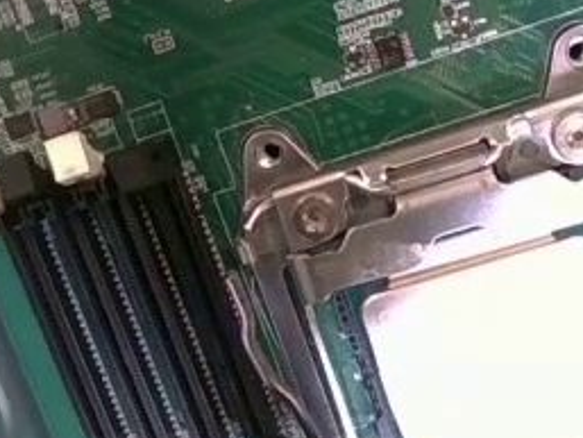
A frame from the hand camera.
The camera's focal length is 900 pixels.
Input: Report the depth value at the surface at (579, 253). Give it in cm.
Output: 15.7 centimetres
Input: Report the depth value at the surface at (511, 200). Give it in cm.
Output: 15.5 centimetres
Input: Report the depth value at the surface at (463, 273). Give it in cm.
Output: 16.0 centimetres
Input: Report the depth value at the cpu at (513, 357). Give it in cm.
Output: 16.3 centimetres
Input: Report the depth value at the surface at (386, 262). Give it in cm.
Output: 16.0 centimetres
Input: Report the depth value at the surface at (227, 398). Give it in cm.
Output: 17.6 centimetres
